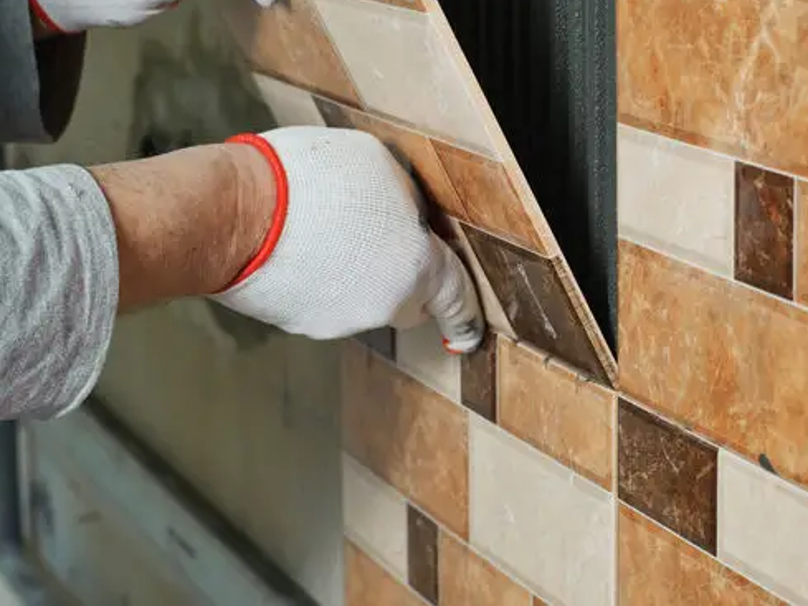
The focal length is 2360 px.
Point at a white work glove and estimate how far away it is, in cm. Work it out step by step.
Pixel: (351, 246)
Endpoints: (235, 141), (466, 352)
Size in the image = √((466 - 235)² + (352 - 141)²) = 313 px
True size ≈ 18.4 cm
Distance from the camera = focal length × true size / size in the image = 2360 × 18.4 / 313 = 138.7 cm
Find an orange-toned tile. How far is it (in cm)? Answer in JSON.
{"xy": [726, 364], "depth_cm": 123.5}
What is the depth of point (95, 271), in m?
1.263
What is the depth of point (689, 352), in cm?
126.2
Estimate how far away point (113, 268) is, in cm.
127.1
